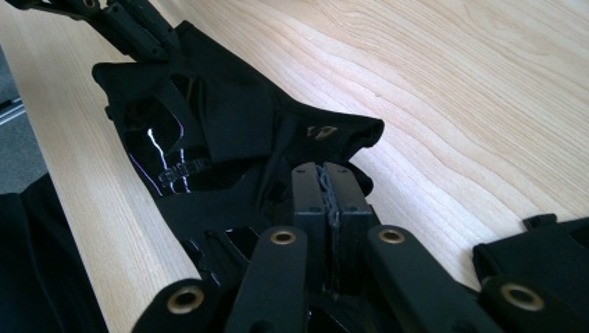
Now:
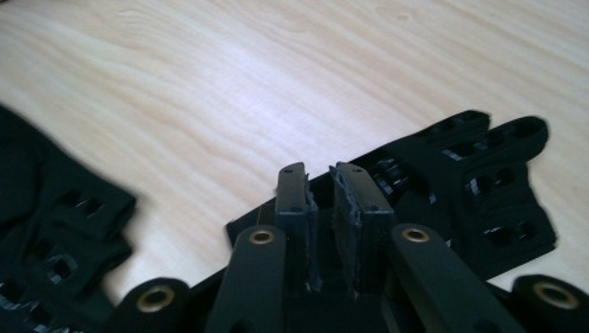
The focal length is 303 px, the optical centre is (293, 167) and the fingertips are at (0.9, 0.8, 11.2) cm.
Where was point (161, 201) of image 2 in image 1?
[394, 204]
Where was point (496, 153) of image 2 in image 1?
out of view
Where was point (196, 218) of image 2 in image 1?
[430, 229]
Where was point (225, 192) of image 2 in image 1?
[463, 209]
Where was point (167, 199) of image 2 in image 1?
[400, 202]
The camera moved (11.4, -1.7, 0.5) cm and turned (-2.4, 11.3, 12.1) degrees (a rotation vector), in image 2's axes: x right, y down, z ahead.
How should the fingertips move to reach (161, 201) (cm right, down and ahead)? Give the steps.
Same point in image 1: (394, 204)
Lens distortion: small
Without the rotation = (394, 204) rotated by (2.4, -11.3, -12.1) degrees = (335, 175)
Parallax in x = 335 - 161 = 174 px
Pixels from centre = 335 - 293 = 42 px
Depth = (focal length · move right - pixels from centre · move ahead) / parallax = (303 · 11.4 - 42 · 0.5) / 174 = (3454.2 - 21) / 174 = 3433.2 / 174 = 19.7 cm
Right of the camera = (x - centre x) · depth / focal length = (161 - 293) · 19.7 / 303 = -8.6 cm
Down from the camera = (y - centre y) · depth / focal length = (201 - 167) · 19.7 / 303 = 2.2 cm
From the fingertips = (right, down, depth) - fingertips = (-8.6, 2.2, 19.7) - (0.9, 0.8, 11.2) = (-9.5, 1.4, 8.5) cm
Is that point where the fingertips would close? no
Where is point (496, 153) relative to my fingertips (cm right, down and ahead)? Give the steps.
Same point in image 1: out of view, so can't triangulate
Depth ≈ 18.8 cm
Right of the camera ≈ 12.8 cm
Down from the camera ≈ -0.9 cm
From the fingertips = (right, down, depth) - fingertips = (12.8, -0.9, 18.8) - (0.9, 0.8, 11.2) = (11.9, -1.7, 7.6) cm
Is that point where the fingertips would close? no
